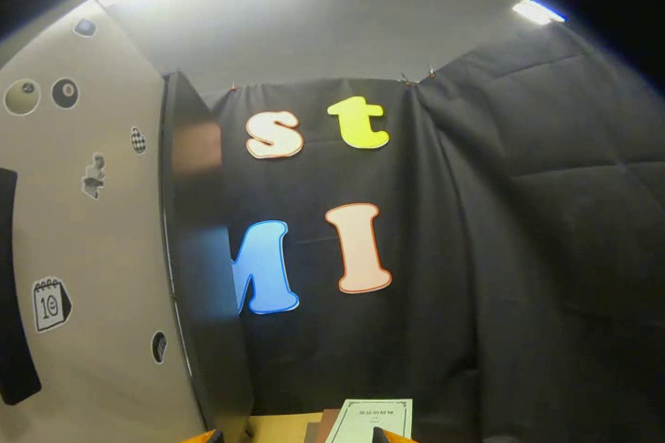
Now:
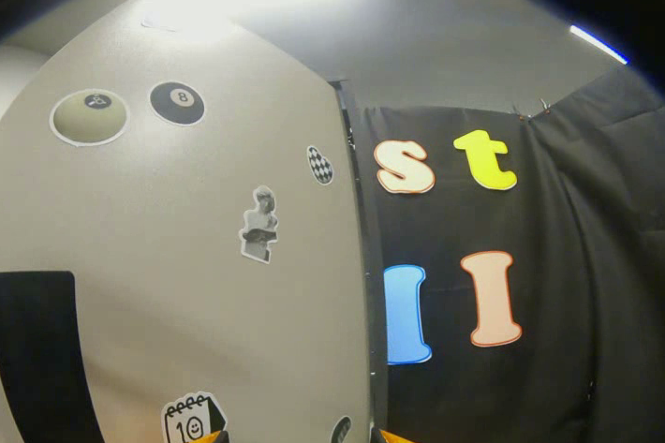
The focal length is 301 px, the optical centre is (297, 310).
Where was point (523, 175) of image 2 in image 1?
[398, 134]
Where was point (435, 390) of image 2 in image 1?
[307, 338]
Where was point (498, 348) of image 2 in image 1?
[368, 295]
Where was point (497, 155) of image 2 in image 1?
[371, 118]
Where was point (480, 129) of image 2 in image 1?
[357, 96]
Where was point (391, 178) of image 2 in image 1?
[259, 145]
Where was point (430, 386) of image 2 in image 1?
[300, 334]
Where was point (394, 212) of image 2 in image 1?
[260, 174]
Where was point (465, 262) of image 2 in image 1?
[330, 215]
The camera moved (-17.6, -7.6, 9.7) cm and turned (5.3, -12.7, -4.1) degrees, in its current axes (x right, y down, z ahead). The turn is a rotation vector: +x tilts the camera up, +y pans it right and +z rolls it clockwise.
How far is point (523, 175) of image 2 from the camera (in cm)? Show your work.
In image 1: (398, 134)
Lens distortion: too large to triangulate
Depth by eye ≈ 70.4 cm
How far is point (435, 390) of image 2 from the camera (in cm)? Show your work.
In image 1: (307, 338)
Lens distortion: too large to triangulate
Depth by eye ≈ 78.5 cm
